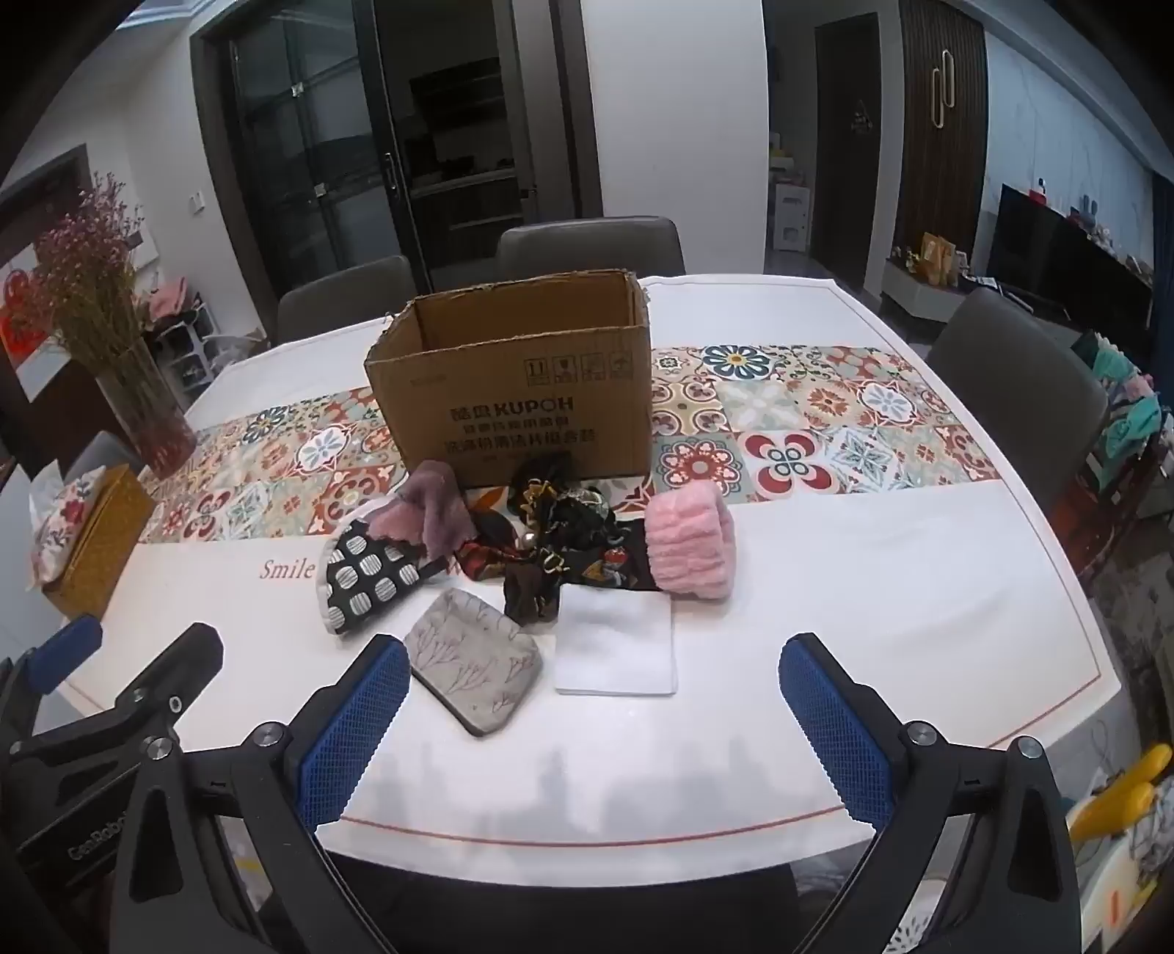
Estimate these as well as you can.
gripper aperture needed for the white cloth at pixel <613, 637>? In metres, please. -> Looks like 0.083 metres.
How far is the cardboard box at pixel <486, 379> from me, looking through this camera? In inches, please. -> It's about 13.5 inches away.
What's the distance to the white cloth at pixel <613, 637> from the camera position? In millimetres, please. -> It's roughly 312 millimetres from the lens.
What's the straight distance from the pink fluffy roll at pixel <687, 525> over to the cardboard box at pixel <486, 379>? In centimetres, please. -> Roughly 19.0 centimetres.
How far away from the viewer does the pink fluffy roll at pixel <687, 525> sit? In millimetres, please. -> 303 millimetres from the camera.
